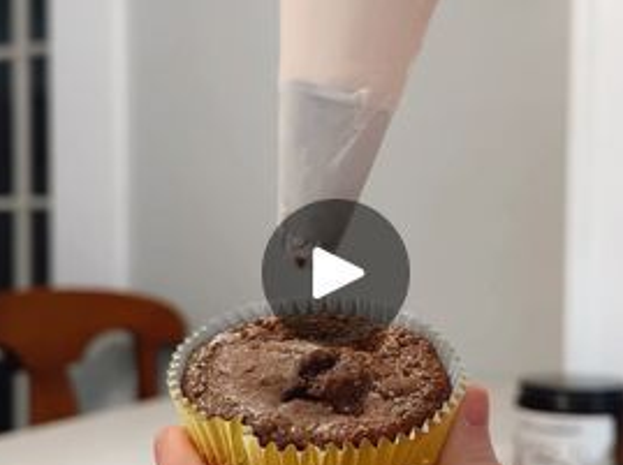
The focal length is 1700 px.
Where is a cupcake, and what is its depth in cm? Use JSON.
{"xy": [320, 415], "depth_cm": 40.9}
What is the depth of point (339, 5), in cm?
38.9
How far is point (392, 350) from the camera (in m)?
0.420
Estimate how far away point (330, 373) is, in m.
0.412
